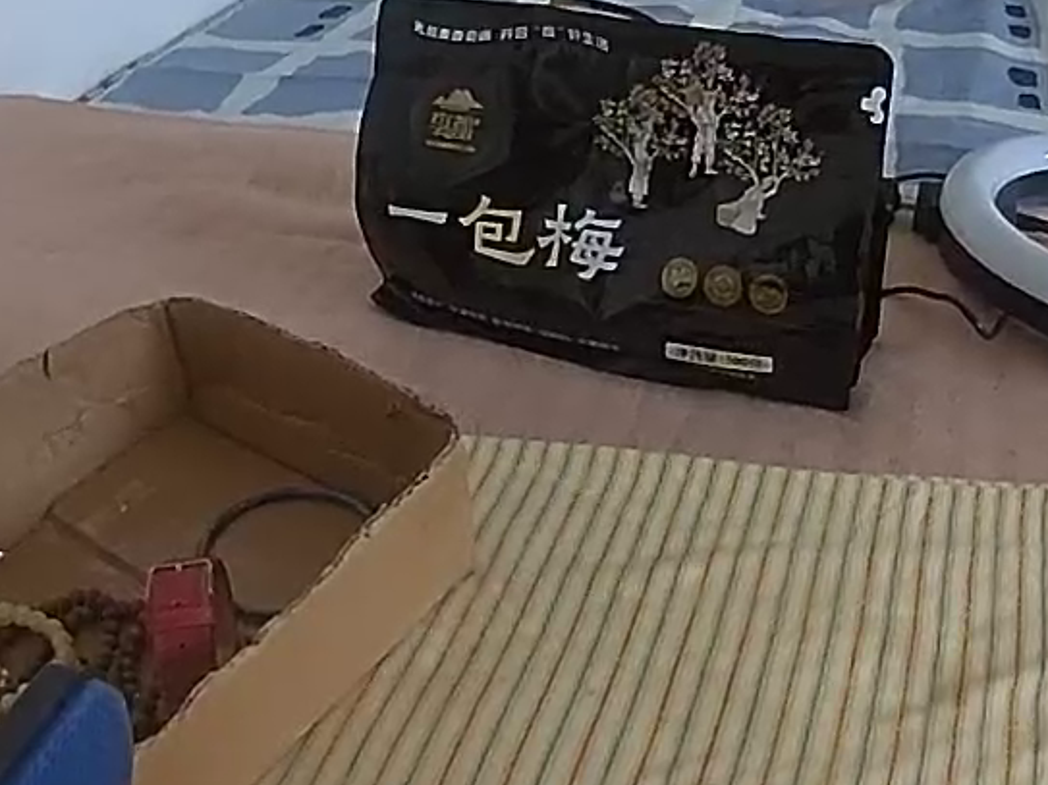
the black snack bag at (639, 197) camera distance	503 mm.
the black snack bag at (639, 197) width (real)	151 mm.
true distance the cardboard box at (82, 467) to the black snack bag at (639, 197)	259 mm.
